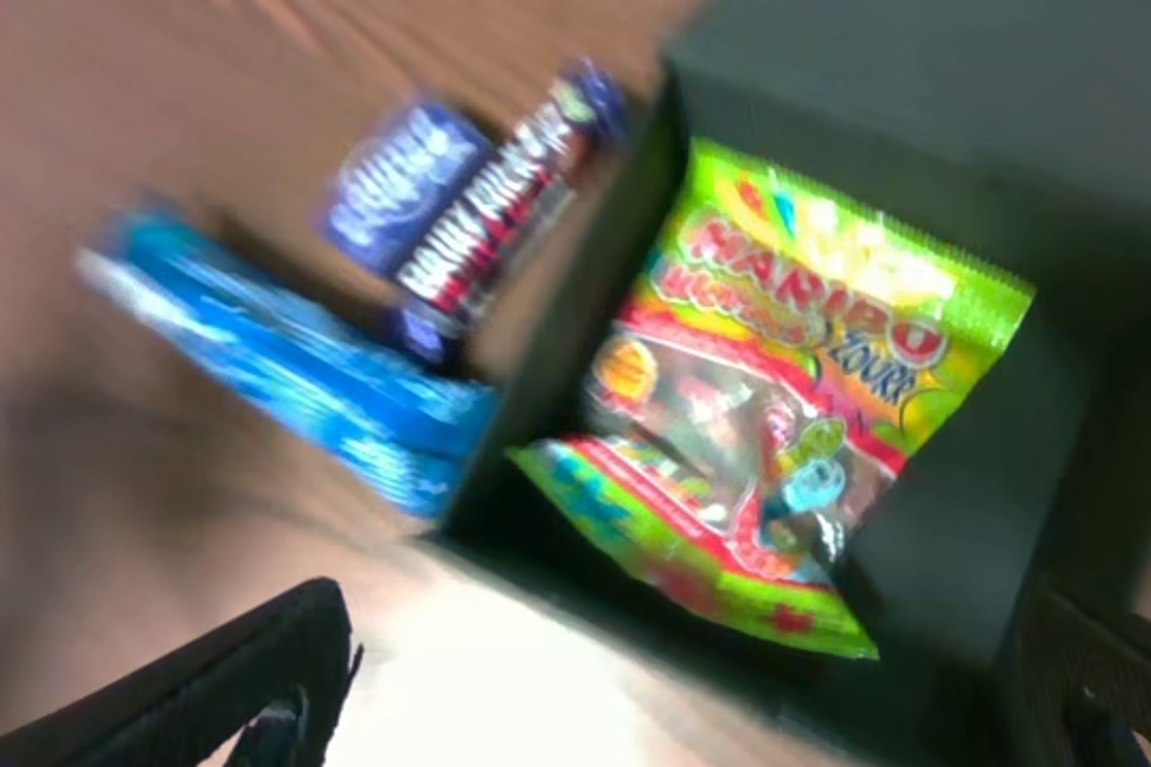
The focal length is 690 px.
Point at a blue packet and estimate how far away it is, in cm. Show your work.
Pixel: (408, 169)
Edges: (343, 249), (453, 113)
Apparent span = sqrt((453 - 343)**2 + (249 - 113)**2) = 175 px
Actual span ~ 7.7 cm
Distance = focal length * actual span / apparent span = 690 * 7.7 / 175 = 30.4 cm
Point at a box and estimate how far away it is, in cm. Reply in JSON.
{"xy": [1036, 124], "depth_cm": 23.6}
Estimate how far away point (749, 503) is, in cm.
25.4
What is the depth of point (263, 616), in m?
0.08
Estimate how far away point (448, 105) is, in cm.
33.7
